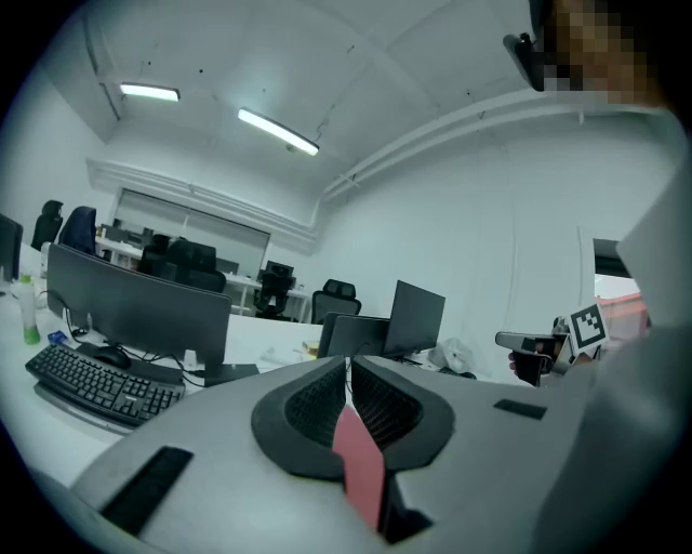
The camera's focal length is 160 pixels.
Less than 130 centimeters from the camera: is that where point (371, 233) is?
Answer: no
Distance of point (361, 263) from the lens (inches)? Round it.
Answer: ~92 inches
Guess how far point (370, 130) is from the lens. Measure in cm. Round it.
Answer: ~193 centimeters
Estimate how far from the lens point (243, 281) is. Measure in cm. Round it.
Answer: ~251 centimeters
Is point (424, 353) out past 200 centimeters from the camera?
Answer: no
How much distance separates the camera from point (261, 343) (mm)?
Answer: ~721 millimeters
